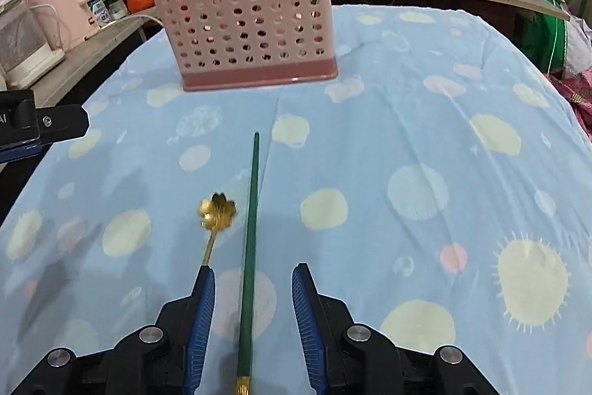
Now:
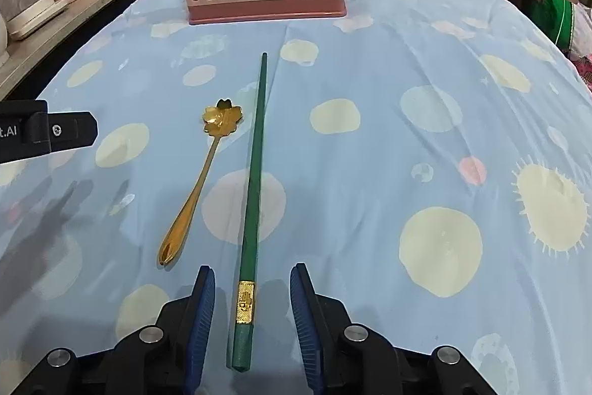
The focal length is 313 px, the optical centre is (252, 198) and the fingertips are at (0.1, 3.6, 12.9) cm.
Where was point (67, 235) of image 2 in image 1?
[80, 320]
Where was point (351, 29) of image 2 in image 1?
[342, 99]
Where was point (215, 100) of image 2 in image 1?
[210, 193]
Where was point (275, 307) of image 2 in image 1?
out of view
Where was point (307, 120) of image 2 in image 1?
[297, 214]
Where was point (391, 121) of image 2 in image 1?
[377, 210]
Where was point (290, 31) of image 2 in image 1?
[282, 104]
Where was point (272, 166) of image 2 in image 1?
[264, 265]
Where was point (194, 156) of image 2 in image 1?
[193, 251]
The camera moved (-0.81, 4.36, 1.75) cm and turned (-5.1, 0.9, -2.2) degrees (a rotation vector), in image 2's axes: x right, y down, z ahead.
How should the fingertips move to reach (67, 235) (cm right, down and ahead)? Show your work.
Match in image 1: (80, 320)
Lens distortion: too large to triangulate
Depth by eye ≈ 18.1 cm
Right of the camera ≈ -12.3 cm
Down from the camera ≈ 2.5 cm
From the fingertips = (right, down, depth) − fingertips = (-12.3, 2.5, 18.1) − (0.1, 3.6, 12.9) = (-12.4, -1.1, 5.2) cm
Between the fingers? no
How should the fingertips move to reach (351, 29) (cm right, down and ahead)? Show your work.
Match in image 1: (342, 99)
Lens distortion: too large to triangulate
Depth by eye ≈ 25.8 cm
Right of the camera ≈ 9.5 cm
Down from the camera ≈ -16.2 cm
From the fingertips = (right, down, depth) − fingertips = (9.5, -16.2, 25.8) − (0.1, 3.6, 12.9) = (9.4, -19.8, 12.9) cm
Between the fingers? no
